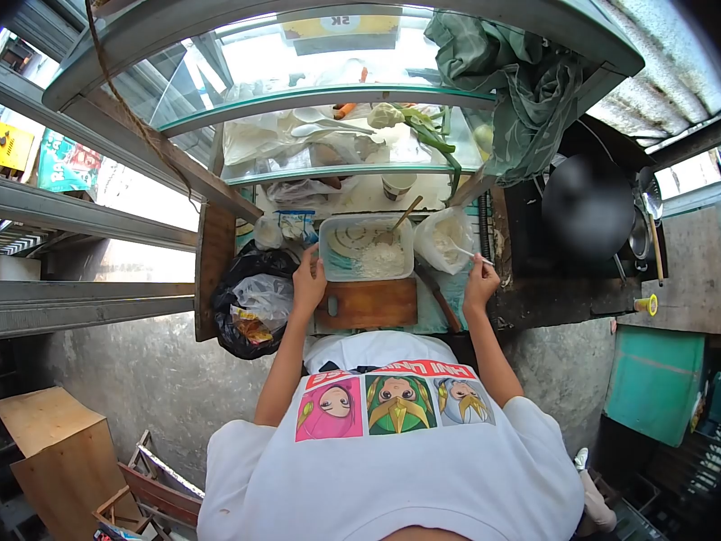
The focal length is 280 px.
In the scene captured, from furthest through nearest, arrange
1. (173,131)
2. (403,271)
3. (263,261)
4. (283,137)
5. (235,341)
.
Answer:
(403,271)
(263,261)
(235,341)
(283,137)
(173,131)

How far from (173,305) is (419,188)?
1.934 feet

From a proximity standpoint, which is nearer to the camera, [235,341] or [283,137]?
[283,137]

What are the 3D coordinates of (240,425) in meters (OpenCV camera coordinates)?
(-0.164, 0.212, 0.312)

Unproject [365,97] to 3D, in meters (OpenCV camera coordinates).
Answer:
(0.006, -0.177, 0.244)

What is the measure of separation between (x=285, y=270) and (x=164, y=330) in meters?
1.362

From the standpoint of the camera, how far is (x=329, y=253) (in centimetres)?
65.2

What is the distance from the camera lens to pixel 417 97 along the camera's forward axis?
9.71 inches

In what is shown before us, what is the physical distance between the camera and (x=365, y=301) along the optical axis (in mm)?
635

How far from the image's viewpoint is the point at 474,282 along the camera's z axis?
48.7cm

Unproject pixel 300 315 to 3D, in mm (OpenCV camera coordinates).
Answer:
(-106, 80, 480)

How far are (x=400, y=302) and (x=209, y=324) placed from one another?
1.406 feet

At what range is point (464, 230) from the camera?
0.559 m

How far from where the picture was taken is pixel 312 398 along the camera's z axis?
26.2cm

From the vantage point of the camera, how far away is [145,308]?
36.1 centimetres

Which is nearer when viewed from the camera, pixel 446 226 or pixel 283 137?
pixel 283 137

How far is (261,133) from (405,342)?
474 mm

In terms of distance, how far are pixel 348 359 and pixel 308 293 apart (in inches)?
5.60

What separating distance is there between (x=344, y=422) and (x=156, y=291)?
0.519 metres

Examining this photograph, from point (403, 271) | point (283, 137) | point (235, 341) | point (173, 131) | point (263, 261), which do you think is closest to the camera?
point (173, 131)

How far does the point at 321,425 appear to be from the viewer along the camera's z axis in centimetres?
22.7

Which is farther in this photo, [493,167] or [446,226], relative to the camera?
[446,226]

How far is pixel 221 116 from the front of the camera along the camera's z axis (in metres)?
0.255
